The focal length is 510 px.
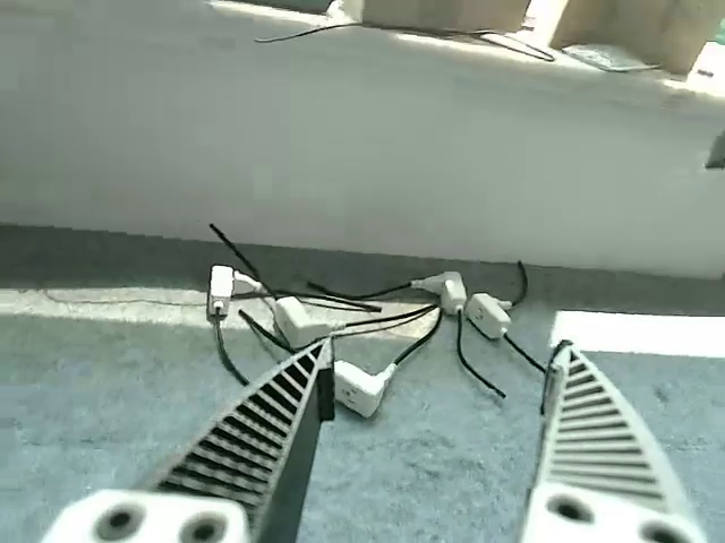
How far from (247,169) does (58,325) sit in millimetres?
239

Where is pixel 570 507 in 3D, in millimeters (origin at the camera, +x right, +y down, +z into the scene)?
(30, 34, 73)

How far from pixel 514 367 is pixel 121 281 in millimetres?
373

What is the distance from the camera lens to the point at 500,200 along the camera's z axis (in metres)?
0.603

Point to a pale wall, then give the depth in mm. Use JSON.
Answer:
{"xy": [363, 148], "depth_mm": 547}

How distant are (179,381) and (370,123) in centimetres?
31.2

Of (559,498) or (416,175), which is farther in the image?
(416,175)

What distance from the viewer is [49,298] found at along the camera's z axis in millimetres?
442

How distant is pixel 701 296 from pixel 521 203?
25.8 centimetres

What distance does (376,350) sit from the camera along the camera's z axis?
471 millimetres

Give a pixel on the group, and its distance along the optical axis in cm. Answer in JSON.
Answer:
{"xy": [359, 387], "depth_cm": 40.2}

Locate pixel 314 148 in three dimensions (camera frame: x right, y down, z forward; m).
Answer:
(-0.051, -0.131, 0.543)

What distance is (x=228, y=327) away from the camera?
17.95 inches

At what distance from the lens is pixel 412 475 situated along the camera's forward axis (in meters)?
0.370

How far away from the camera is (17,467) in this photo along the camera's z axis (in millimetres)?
331

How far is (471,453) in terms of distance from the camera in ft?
1.285

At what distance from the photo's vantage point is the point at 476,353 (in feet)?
1.578

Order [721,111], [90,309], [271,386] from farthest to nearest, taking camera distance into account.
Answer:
1. [721,111]
2. [90,309]
3. [271,386]

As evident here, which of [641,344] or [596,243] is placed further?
[596,243]
